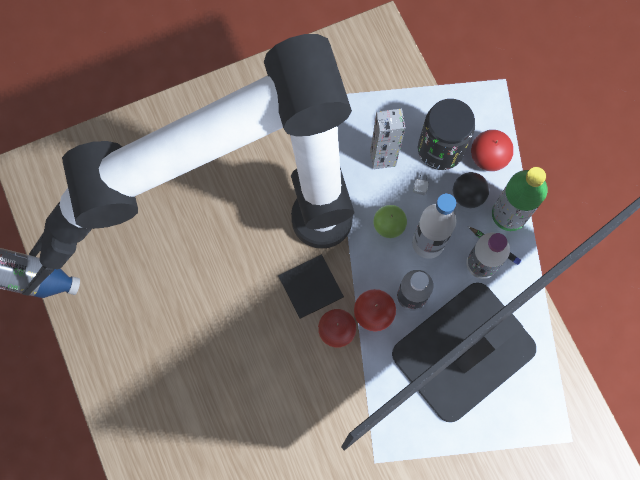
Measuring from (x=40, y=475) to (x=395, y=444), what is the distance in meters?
1.13

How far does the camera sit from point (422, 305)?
150.4 centimetres

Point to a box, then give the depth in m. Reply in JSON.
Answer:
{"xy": [387, 138], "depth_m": 1.464}

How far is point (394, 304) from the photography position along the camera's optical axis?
147.9 centimetres

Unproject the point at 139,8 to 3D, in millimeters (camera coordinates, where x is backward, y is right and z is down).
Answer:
(-2542, -544, -698)

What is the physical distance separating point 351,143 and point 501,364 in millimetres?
498

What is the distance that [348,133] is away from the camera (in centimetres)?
162.3

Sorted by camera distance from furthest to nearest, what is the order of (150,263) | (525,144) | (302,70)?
(525,144)
(150,263)
(302,70)

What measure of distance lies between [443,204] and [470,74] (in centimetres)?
124.8

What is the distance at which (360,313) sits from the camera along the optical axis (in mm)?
1466

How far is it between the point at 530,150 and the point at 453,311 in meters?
1.05

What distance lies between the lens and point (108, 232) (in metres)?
1.57

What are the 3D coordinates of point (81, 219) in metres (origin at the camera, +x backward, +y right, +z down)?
(-1.139, -0.322, -0.028)

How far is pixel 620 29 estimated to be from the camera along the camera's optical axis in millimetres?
2528

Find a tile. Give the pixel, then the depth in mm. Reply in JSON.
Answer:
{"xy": [310, 286], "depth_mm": 1533}

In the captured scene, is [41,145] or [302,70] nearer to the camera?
[302,70]

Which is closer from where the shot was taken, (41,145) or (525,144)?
(41,145)

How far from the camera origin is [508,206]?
4.825 feet

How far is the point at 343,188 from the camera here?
1411 millimetres
